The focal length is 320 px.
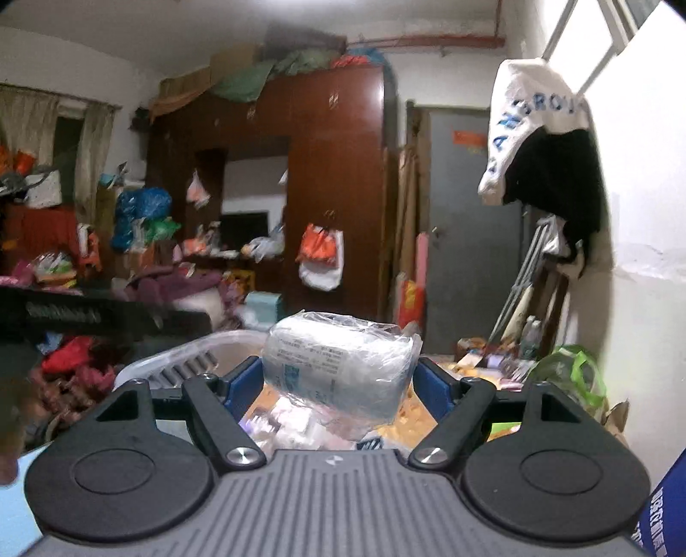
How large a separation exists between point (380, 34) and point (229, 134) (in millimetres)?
1755

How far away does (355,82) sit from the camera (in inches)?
84.52

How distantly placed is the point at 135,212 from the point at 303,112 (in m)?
1.912

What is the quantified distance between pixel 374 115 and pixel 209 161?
187.5cm

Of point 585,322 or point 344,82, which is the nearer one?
point 585,322

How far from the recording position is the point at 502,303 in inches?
92.54

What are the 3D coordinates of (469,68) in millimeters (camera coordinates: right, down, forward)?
(1206, -2041, 2289)

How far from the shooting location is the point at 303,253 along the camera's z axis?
95.13 inches

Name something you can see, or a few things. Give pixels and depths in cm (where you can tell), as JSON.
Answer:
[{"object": "green bag", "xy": [570, 372]}, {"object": "dark wardrobe", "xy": [335, 171], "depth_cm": 232.2}]

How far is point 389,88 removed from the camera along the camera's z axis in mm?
2315

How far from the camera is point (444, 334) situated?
2.513m

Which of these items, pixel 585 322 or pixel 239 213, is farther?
pixel 239 213

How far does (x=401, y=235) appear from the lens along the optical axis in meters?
2.546

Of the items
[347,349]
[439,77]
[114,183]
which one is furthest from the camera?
[114,183]

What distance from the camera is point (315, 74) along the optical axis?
2231mm

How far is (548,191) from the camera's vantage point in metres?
0.873

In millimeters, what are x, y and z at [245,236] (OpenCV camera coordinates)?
(-903, -493, 2962)

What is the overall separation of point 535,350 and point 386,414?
1.426 meters
